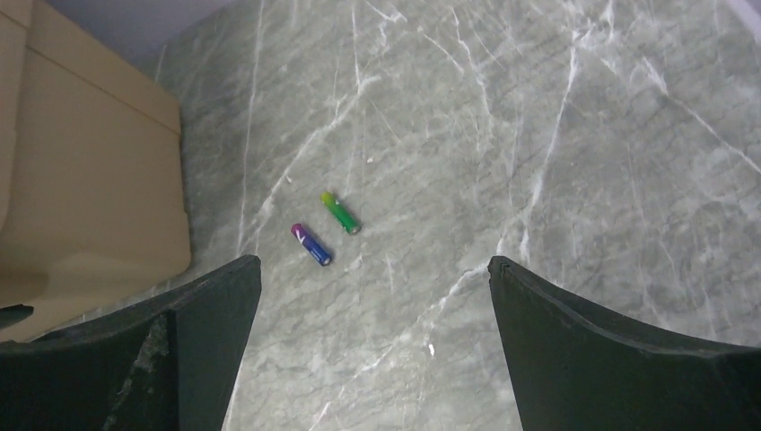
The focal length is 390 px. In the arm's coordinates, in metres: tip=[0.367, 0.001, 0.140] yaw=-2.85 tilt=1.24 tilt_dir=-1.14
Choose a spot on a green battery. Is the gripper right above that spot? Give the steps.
Green battery: pixel (340, 213)
Going straight down, the gripper lands at: (451, 302)
Offset right in the picture ≈ -0.082 m
Offset up in the picture ≈ 0.069 m
Picture right, in the arm's axes = (cos(yaw), sin(yaw)) = (cos(-2.85), sin(-2.85)) = (-0.958, -0.287)
Picture up, in the arm's axes = (-sin(yaw), cos(yaw)) = (0.287, -0.958)
Move = offset right × picture right + offset up × picture up = -0.082 × (-0.958, -0.287) + 0.069 × (0.287, -0.958) = (0.098, -0.043) m
Goal = tip + move = (0.367, 0.001) + (0.098, -0.043) = (0.465, -0.042) m
Length of the move = √(0.098² + (-0.043)²) = 0.107 m
Lined up (within 0.02 m)? 0.107 ≥ 0.02, so no
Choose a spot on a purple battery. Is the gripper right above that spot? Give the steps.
Purple battery: pixel (311, 243)
Going straight down, the gripper lands at: (451, 302)
Offset right in the picture ≈ -0.106 m
Offset up in the picture ≈ 0.047 m
Picture right, in the arm's axes = (cos(yaw), sin(yaw)) = (cos(-2.85), sin(-2.85)) = (-0.958, -0.287)
Picture up, in the arm's axes = (-sin(yaw), cos(yaw)) = (0.287, -0.958)
Move = offset right × picture right + offset up × picture up = -0.106 × (-0.958, -0.287) + 0.047 × (0.287, -0.958) = (0.115, -0.015) m
Goal = tip + move = (0.367, 0.001) + (0.115, -0.015) = (0.482, -0.014) m
Length of the move = √(0.115² + (-0.015)²) = 0.116 m
Lined up (within 0.02 m)? 0.116 ≥ 0.02, so no
